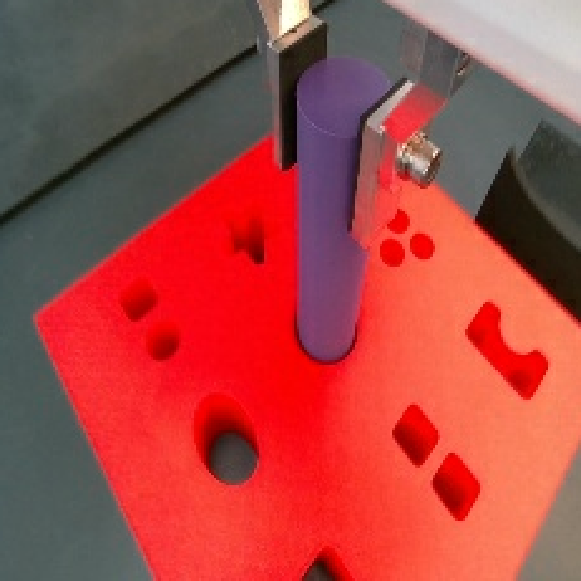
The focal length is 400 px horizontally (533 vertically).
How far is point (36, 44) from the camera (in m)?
0.289
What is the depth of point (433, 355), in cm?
21.6
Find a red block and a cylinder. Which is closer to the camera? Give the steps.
Red block: at (466, 396), depth ≈ 20.8 cm
Cylinder: at (333, 96), depth ≈ 12.9 cm
Depths: 12.9 < 20.8
Closer: cylinder
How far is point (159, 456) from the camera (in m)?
0.185
